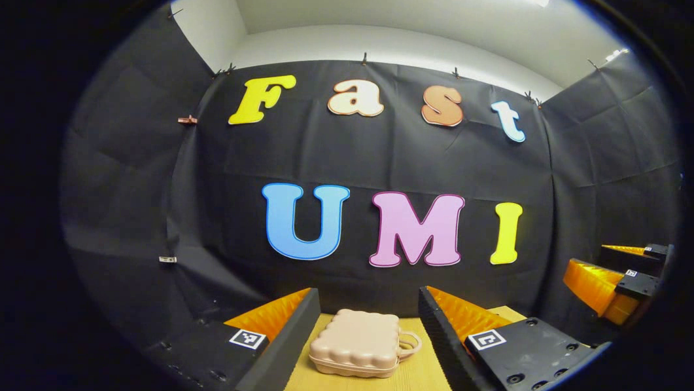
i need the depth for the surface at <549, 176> Its depth is about 70.0 centimetres.
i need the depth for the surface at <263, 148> Its depth is about 81.6 centimetres.
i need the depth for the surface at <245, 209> Its depth is about 82.0 centimetres.
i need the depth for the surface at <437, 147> Its depth is about 77.6 centimetres.
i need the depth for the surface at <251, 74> Its depth is about 91.0 centimetres.
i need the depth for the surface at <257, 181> Its depth is about 81.0 centimetres.
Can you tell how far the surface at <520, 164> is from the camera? The surface at <520, 164> sits about 73.2 centimetres away.
